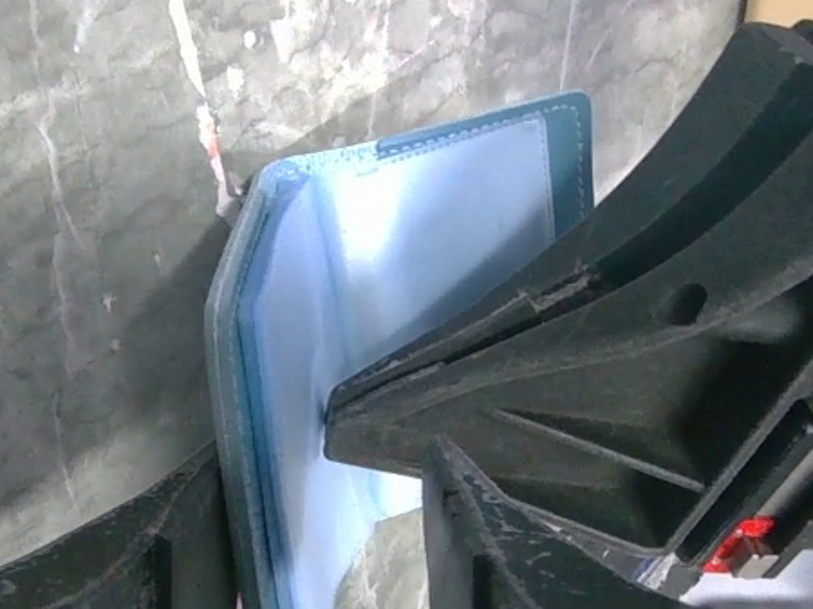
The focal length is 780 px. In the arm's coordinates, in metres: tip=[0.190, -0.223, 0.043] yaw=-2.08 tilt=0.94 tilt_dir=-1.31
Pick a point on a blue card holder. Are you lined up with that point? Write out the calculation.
Blue card holder: pixel (387, 224)
Going straight down, the gripper lands at: (217, 395)
Error right in the image ≈ 0.038 m
Error up in the image ≈ 0.036 m
Image right, in the arm's axes = (cos(yaw), sin(yaw)) = (cos(-2.08), sin(-2.08)) = (-0.487, -0.873)
Image up, in the arm's axes = (-sin(yaw), cos(yaw)) = (0.873, -0.487)
Move = error right × image right + error up × image up = 0.038 × (-0.487, -0.873) + 0.036 × (0.873, -0.487) = (0.013, -0.051) m
New position = tip + move = (0.190, -0.223) + (0.013, -0.051) = (0.203, -0.274) m
Length of the move = √(0.013² + (-0.051)²) = 0.053 m
Lined up (within 0.02 m)? 0.053 ≥ 0.02, so no
